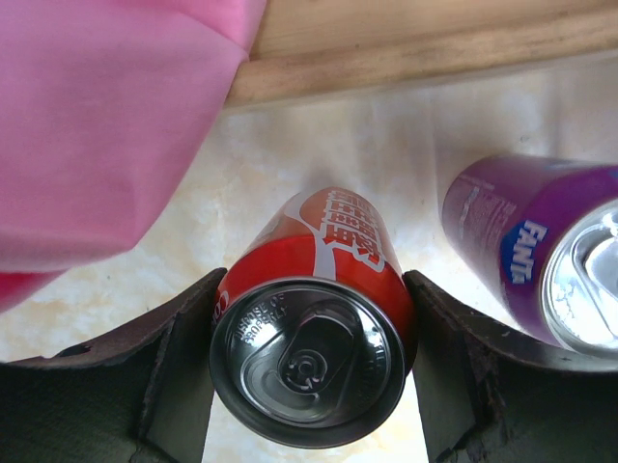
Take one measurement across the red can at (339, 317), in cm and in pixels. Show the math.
Real size ~ 5.7 cm
Opposite edges: (213, 317), (414, 317)
Apparent size = 414 - 213 = 201 px
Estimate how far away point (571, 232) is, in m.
0.107
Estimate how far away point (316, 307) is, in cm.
9.9
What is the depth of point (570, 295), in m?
0.112
